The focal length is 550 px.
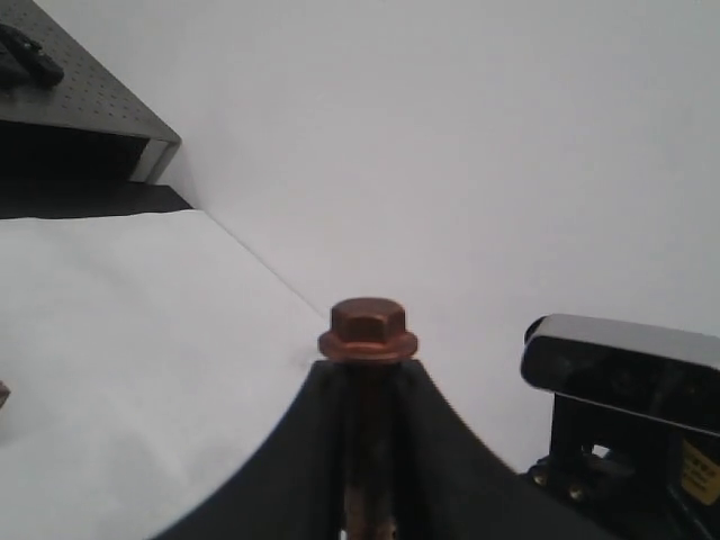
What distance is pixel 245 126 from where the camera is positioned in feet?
2.391

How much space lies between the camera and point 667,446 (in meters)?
0.183

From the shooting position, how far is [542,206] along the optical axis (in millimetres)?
615

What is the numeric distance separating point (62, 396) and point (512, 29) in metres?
0.546

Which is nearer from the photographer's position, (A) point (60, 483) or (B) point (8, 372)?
(A) point (60, 483)

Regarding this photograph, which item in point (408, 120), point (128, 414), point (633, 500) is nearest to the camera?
point (633, 500)

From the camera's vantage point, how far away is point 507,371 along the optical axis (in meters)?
0.650

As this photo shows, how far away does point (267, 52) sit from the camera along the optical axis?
70.5cm

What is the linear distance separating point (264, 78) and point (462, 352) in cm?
42.3

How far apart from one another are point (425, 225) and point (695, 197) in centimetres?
27.8

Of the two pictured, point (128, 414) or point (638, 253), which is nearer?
point (128, 414)

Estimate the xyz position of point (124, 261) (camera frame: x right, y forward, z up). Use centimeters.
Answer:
(-23.7, 56.1, -1.6)

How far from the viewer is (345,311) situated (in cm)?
11.0

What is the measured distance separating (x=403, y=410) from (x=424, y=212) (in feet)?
1.887

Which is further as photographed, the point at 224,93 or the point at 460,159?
the point at 224,93

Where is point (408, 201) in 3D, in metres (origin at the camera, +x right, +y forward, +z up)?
(0.058, 0.666, 0.053)

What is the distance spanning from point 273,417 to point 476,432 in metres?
0.276

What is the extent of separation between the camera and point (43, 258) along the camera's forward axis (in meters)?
0.492

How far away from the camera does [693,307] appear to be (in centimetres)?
57.9

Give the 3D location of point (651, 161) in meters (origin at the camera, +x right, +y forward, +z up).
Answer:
(0.298, 0.574, 0.087)

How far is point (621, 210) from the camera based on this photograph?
1.931 ft

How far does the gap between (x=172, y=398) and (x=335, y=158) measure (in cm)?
35.3

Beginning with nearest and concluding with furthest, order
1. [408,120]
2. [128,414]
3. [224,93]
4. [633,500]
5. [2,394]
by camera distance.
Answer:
[633,500], [2,394], [128,414], [408,120], [224,93]
